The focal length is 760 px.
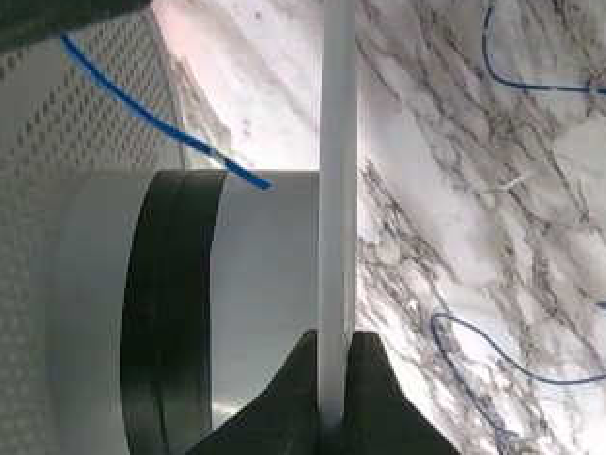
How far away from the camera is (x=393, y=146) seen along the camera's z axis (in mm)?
338

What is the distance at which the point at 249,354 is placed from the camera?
158 mm

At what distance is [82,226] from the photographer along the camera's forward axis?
0.167m

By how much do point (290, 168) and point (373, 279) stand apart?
0.076 meters

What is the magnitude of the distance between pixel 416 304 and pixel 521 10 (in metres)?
0.191

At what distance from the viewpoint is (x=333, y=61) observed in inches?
4.61

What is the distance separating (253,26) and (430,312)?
169mm

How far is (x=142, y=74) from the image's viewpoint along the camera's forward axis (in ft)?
0.674

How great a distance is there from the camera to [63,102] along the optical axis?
163 mm

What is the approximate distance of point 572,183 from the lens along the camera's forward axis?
280 mm

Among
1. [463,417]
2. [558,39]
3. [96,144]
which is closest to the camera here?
[96,144]

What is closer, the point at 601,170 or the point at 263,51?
the point at 601,170

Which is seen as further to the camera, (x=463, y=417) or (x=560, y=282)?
(x=463, y=417)

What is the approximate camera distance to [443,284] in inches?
14.81

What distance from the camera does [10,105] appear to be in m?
0.143

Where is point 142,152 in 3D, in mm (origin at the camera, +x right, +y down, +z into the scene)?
(-42, -20, 207)

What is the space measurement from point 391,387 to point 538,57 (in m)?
0.181

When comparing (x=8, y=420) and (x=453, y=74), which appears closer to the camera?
(x=8, y=420)

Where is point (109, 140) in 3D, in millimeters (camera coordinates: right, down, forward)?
(-45, -20, 187)

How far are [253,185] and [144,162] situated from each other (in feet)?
0.153

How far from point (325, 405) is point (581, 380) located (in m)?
0.263

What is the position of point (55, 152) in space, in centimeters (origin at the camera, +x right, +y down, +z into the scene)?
(-5.0, -1.5, 16.0)

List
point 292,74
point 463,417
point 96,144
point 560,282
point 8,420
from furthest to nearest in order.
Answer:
point 463,417
point 292,74
point 560,282
point 96,144
point 8,420
